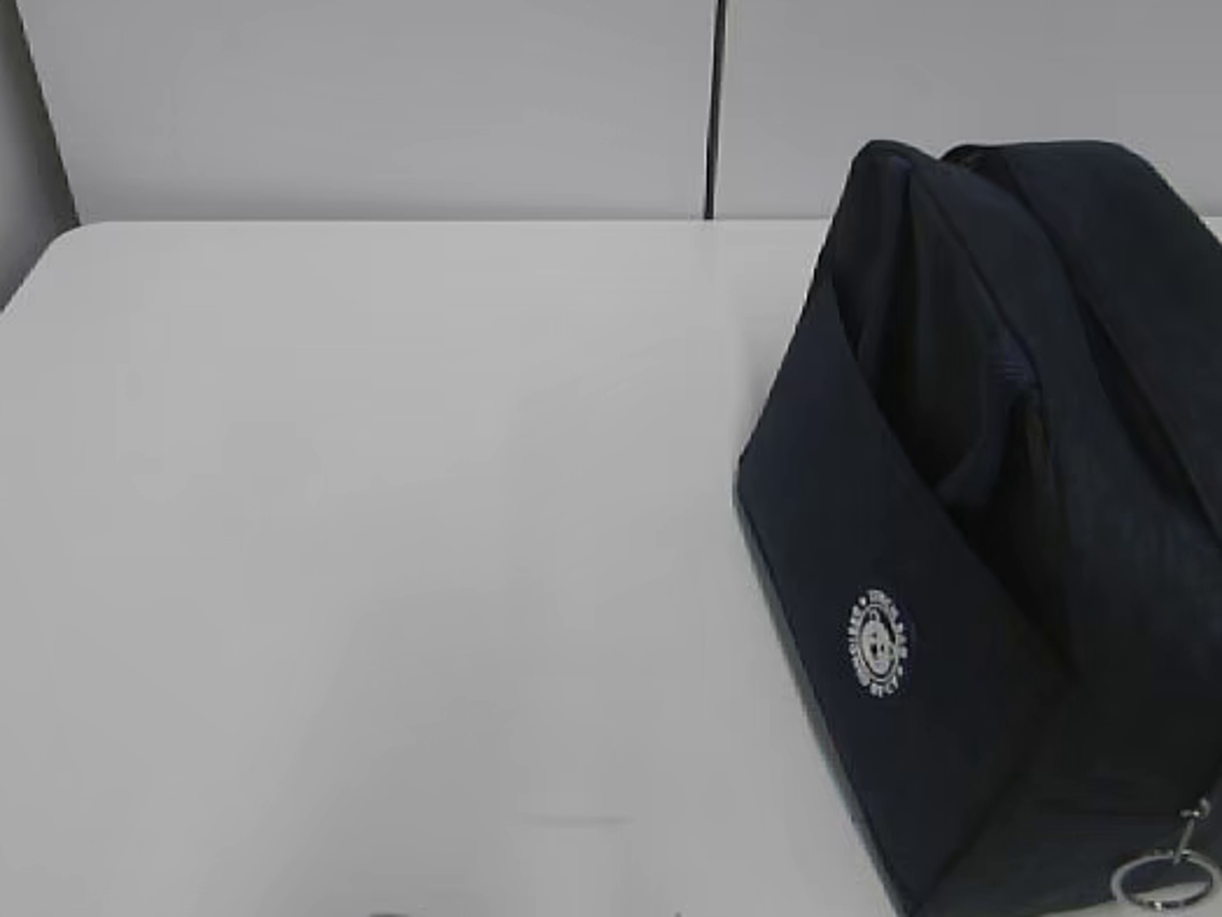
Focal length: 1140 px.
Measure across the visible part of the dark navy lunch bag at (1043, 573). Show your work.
Actual size ~ 25.8 cm
Endpoints: (1043, 143), (1043, 915)
Size in the image = 915 - 143 = 772 px
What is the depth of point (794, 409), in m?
0.444
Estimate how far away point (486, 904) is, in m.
0.372
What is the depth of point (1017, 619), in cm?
31.8
